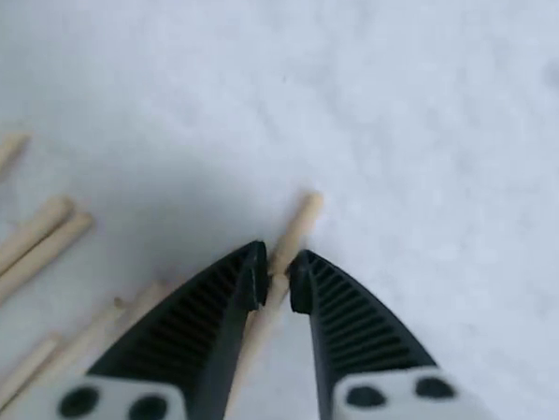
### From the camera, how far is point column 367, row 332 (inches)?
about 3.8 in

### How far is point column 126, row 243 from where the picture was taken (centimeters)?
about 12.8 cm

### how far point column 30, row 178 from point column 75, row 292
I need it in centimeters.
about 3.9 cm

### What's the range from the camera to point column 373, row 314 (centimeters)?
about 10.1 cm

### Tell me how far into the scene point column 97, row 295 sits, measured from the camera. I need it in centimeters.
about 13.6 cm

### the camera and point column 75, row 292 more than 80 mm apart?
yep

